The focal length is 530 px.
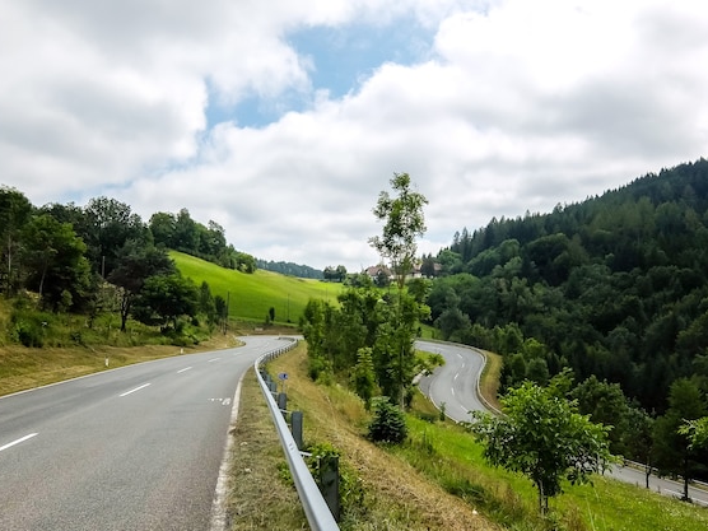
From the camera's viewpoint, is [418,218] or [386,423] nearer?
[386,423]

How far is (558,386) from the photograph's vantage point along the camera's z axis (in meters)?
11.9

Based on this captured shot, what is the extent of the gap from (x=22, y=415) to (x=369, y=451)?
7.91 m

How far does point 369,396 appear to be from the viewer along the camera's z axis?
1073 inches

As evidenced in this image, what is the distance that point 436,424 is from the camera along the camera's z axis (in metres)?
32.1

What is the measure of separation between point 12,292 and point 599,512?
39.4 m

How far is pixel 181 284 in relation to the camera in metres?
58.3

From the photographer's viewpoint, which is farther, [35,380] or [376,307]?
[376,307]

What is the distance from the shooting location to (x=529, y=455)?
34.1 feet

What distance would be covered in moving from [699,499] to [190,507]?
1815 inches

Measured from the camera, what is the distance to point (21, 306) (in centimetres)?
3258

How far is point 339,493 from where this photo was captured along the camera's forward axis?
216 inches

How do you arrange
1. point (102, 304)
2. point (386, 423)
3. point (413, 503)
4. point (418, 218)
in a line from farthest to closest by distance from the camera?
point (102, 304), point (418, 218), point (386, 423), point (413, 503)

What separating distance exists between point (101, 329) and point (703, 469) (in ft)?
170

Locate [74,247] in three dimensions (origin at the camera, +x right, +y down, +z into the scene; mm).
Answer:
(-22581, -1431, 42287)

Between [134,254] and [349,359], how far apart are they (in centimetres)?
3893

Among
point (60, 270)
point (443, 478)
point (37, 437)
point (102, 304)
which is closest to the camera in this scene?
point (37, 437)

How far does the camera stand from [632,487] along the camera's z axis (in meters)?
28.1

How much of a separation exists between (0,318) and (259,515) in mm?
25866

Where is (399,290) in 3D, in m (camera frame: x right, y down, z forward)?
(1.97, 1.12, 23.28)

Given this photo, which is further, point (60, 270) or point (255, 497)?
point (60, 270)

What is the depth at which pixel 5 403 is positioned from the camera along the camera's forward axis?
1402cm

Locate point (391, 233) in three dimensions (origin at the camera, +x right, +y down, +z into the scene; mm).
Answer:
(1669, -1417, 23756)
